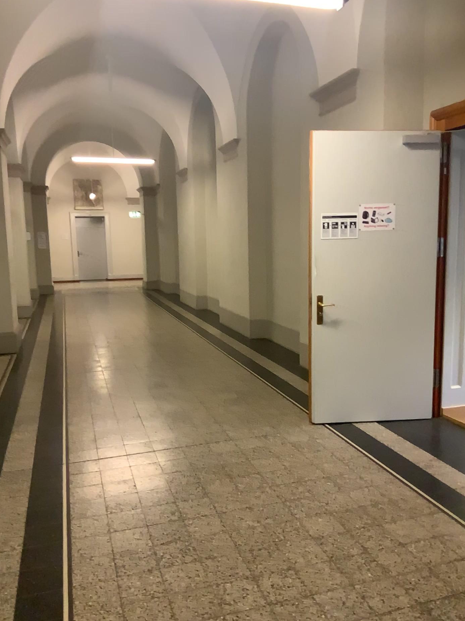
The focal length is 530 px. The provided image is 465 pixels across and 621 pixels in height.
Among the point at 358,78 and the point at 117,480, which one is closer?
the point at 117,480

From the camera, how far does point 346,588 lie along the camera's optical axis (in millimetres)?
2388

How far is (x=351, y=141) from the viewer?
164 inches

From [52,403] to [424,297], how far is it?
3.45m

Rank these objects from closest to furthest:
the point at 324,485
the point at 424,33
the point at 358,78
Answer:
the point at 324,485
the point at 424,33
the point at 358,78

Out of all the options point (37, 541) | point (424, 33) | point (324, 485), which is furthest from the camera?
point (424, 33)

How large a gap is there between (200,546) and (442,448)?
203cm

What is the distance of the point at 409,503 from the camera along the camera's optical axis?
3.09 meters

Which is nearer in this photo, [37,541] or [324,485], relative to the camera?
[37,541]

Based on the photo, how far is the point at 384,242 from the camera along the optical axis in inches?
169

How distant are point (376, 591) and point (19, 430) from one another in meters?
3.06

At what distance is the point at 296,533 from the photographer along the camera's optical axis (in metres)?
2.82

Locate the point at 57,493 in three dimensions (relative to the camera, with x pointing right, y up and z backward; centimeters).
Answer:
(-107, -112, -328)

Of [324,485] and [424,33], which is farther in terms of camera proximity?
[424,33]

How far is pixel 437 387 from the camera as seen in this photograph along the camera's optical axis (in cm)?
453

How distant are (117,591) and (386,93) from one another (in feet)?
13.8

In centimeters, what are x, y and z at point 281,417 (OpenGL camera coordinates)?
(42, -92, -460)

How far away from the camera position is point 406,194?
4.26 metres

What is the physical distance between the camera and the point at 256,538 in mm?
2778

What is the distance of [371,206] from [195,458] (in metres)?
2.36

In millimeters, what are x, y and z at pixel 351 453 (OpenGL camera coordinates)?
(848, -1014, -3816)

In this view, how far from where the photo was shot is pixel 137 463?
3704 millimetres

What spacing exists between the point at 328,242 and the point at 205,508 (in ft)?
7.37
